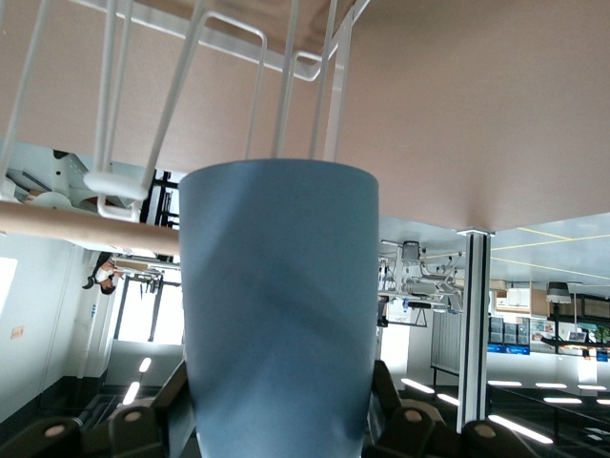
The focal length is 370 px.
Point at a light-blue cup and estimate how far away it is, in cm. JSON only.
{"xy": [278, 234], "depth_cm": 10.1}
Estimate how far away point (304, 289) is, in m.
0.103
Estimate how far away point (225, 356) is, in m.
0.107
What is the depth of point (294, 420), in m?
0.106
